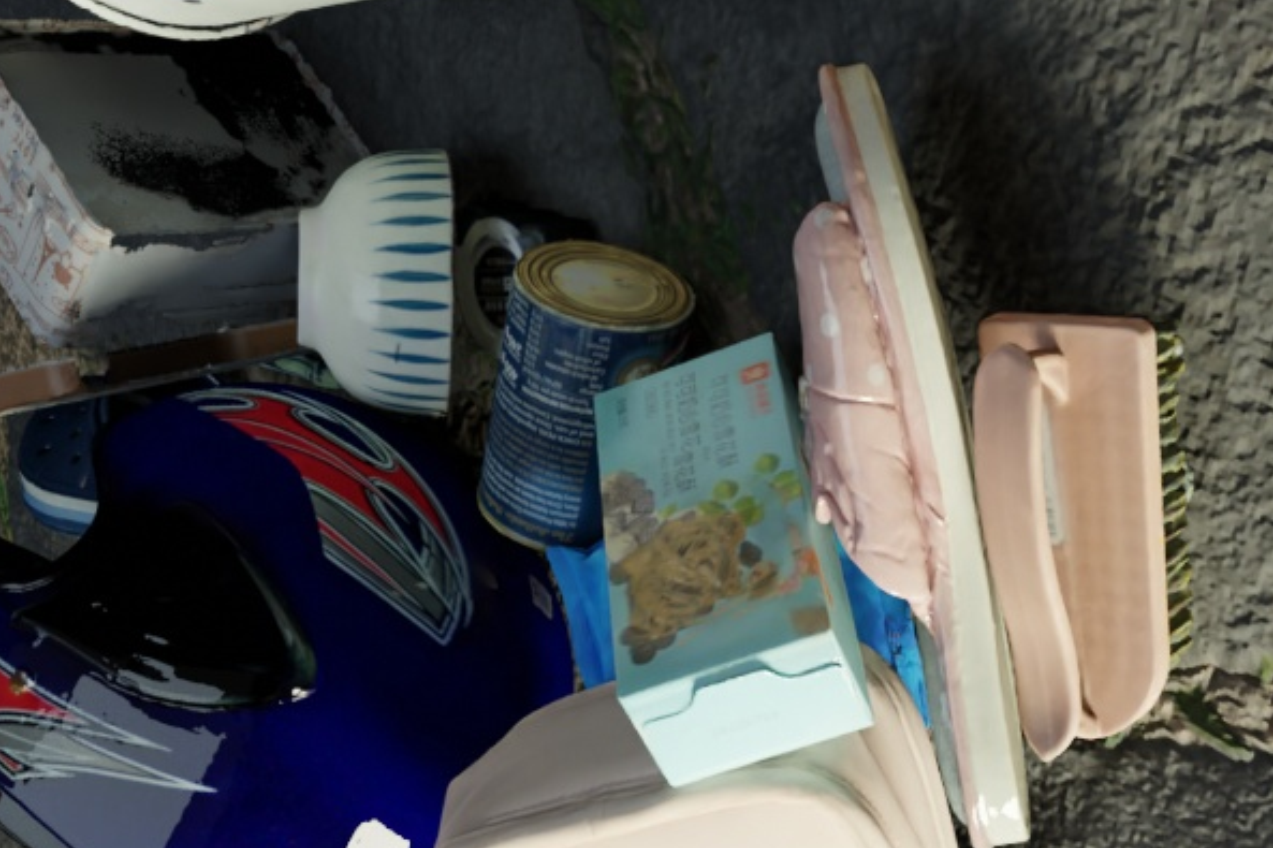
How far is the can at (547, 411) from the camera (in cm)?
81.6
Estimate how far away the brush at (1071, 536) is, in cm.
65.0
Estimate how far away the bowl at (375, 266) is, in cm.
86.7
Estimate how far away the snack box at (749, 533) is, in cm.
70.2
